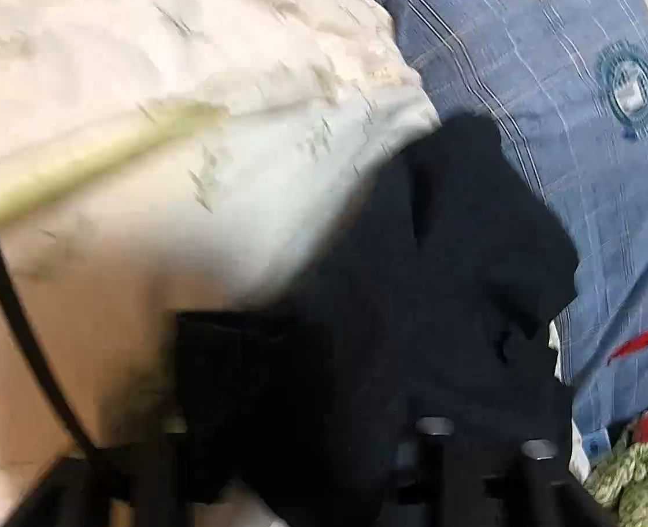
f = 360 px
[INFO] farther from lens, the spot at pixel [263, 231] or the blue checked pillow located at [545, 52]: blue checked pillow located at [545, 52]
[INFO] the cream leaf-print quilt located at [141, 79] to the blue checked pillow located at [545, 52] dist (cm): 44.7
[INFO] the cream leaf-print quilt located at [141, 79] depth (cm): 9.7
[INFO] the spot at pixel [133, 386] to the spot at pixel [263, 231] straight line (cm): 6.8
